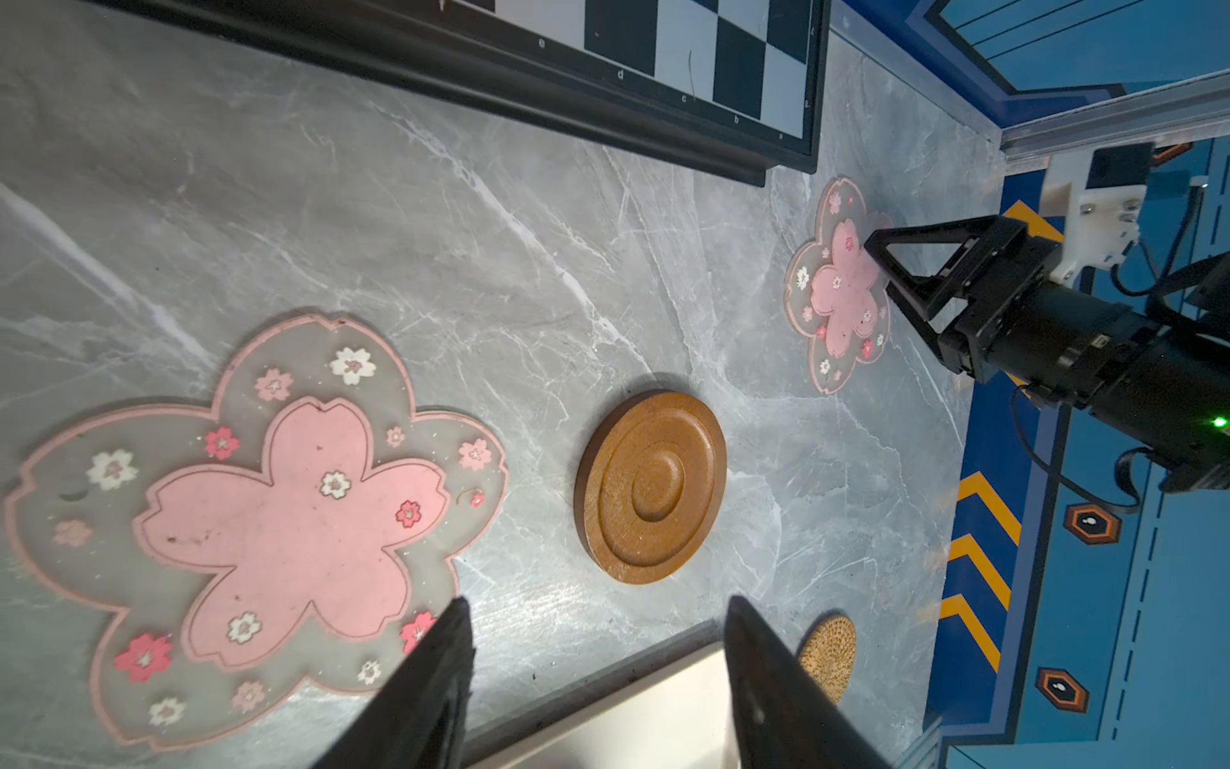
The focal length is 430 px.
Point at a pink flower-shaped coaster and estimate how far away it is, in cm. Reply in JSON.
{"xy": [262, 524], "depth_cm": 16.3}
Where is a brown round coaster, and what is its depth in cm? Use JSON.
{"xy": [651, 473], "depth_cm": 25.9}
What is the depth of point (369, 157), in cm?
16.7
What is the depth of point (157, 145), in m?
0.137
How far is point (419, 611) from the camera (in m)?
0.199
